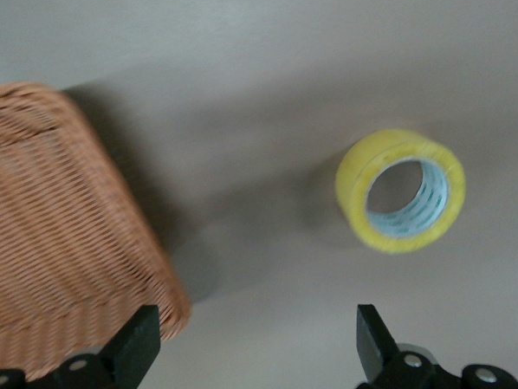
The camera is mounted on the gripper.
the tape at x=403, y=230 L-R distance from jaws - right: 13.4 centimetres
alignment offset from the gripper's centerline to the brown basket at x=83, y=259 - left: 19.0 centimetres, down: 2.9 centimetres
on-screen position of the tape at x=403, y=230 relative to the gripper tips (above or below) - above
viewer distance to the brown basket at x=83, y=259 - 33.9 centimetres
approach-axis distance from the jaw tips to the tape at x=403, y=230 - 17.4 centimetres
